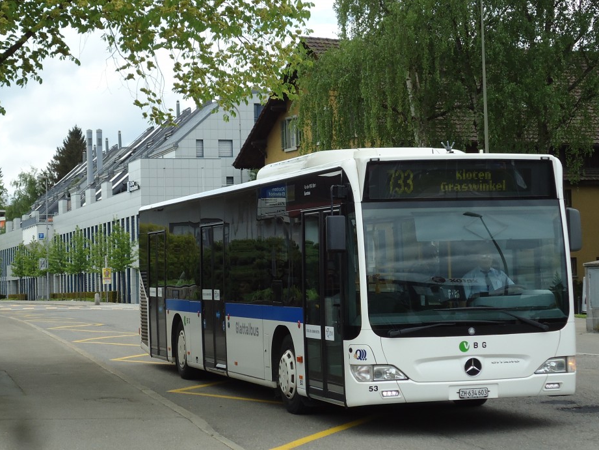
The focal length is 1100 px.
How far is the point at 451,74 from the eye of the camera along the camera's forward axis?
33525 millimetres

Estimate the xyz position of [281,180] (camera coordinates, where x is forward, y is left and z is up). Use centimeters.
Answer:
(1263, 21, 51)

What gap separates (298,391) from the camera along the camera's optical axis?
39.6 ft

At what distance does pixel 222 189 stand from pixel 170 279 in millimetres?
2907

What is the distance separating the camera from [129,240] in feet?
252

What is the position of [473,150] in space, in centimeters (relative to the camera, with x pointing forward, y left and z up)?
(4077, -645, 278)

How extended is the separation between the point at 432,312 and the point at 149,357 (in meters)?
12.7

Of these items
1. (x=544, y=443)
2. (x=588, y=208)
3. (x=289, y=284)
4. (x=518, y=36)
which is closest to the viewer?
(x=544, y=443)

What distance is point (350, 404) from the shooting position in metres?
10.7

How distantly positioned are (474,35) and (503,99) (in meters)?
2.43

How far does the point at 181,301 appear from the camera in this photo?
1692 cm

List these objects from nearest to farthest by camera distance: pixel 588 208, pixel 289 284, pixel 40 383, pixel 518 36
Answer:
pixel 289 284 < pixel 40 383 < pixel 518 36 < pixel 588 208

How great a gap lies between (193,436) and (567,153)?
2696 centimetres

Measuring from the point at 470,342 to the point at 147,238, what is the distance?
9495 mm

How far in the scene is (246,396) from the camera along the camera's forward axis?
47.8 feet

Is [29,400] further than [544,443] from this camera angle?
Yes

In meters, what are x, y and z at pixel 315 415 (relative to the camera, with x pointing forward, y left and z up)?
(12.34, -0.18, -2.14)

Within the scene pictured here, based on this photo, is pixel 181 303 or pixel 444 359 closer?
pixel 444 359

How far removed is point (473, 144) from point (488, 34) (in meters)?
6.04

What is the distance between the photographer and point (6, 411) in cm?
1248

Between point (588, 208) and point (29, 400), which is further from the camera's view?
point (588, 208)

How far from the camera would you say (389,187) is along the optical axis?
35.9 feet

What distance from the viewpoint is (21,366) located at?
19725 mm
